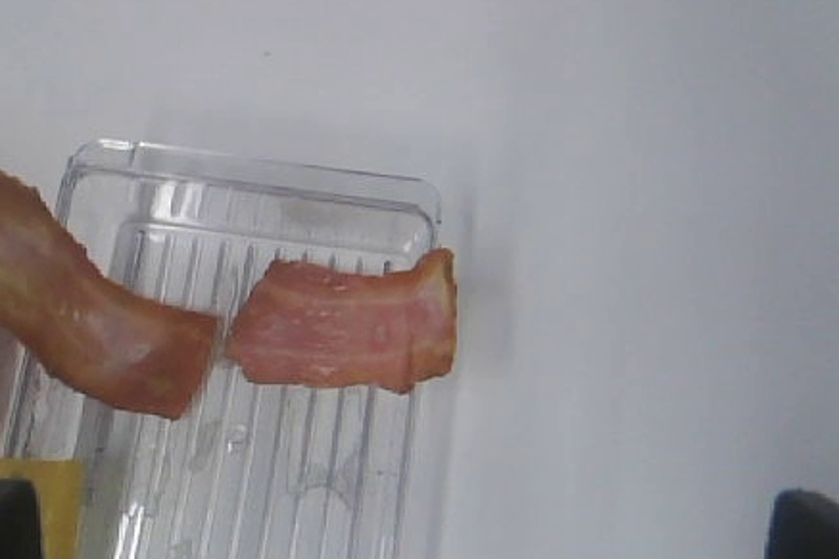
### Suppose the gripper extends 17 centimetres forward. Do the fingertips end up short of the point level with the bacon strip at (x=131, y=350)?
A) Yes
B) No
A

### From the camera's view, is my hand to the right of the bacon strip?
A) No
B) Yes
B

